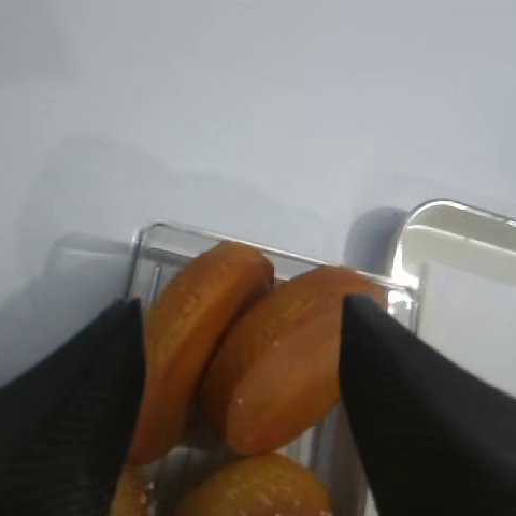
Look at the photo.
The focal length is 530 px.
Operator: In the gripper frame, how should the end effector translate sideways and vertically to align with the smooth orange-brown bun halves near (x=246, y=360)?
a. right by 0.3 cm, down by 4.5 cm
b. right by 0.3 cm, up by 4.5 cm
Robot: a.
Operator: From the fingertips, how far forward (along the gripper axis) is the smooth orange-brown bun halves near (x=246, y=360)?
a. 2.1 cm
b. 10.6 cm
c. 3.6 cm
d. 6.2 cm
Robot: d.
